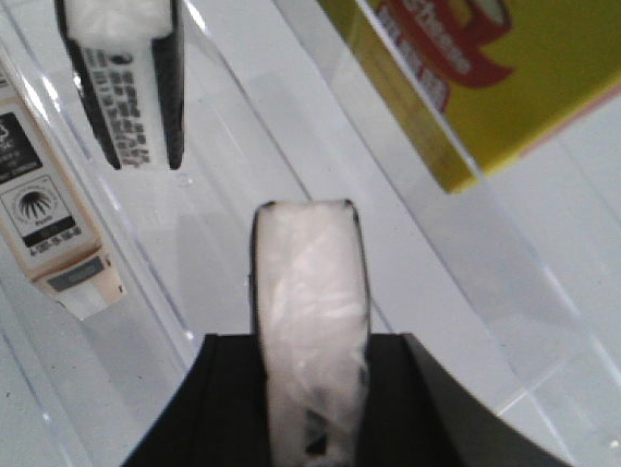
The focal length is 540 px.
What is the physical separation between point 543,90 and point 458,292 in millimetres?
211

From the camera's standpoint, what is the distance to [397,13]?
0.371 ft

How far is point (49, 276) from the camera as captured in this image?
16.0 centimetres

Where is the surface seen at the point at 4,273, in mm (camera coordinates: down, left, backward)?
(18, 135, -237)

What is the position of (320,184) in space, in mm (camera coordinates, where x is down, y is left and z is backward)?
(-26, -6, -289)

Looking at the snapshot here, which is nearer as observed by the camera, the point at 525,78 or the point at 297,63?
the point at 525,78

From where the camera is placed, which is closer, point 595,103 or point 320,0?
point 595,103

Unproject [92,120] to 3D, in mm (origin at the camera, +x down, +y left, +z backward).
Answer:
(-32, 63, -153)

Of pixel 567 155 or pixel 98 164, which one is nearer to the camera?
pixel 98 164

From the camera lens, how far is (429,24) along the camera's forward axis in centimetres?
10.7

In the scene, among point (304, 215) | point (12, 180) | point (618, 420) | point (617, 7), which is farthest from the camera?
point (618, 420)

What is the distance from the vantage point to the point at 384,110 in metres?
0.141

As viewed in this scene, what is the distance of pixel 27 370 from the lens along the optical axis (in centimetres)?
22.9

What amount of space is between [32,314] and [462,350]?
0.208 metres

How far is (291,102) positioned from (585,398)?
225 mm

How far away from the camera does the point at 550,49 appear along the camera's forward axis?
3.43 inches

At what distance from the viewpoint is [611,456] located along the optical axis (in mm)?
286

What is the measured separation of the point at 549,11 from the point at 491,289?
23.1 centimetres

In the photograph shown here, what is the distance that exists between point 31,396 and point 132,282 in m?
0.062

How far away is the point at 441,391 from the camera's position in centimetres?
9.4

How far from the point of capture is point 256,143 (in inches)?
11.26

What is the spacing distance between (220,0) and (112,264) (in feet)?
0.618

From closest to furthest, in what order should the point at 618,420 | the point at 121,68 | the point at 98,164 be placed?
1. the point at 121,68
2. the point at 98,164
3. the point at 618,420
